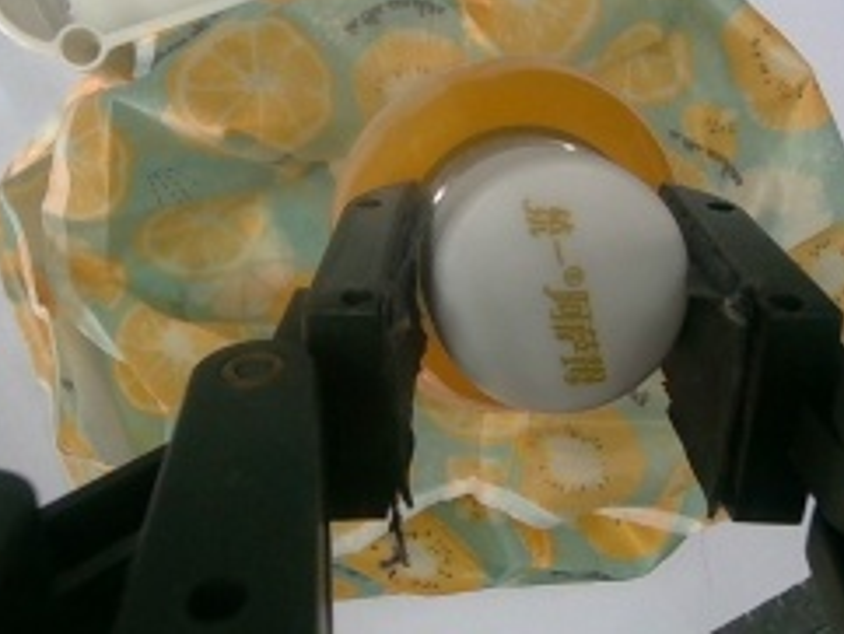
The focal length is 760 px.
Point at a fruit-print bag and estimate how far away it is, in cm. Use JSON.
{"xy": [159, 211], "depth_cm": 26.2}
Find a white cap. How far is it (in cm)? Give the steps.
Location: (558, 260)
Edge pixels: (555, 141), (555, 411)
Apparent size = 411 − 141 = 270 px
Actual size ≈ 3.2 cm
Distance from the camera = focal length × actual size / apparent size = 760 × 3.2 / 270 = 9.0 cm
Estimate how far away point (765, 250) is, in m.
0.088
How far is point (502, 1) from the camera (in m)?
0.255
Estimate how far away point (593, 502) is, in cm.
25.1
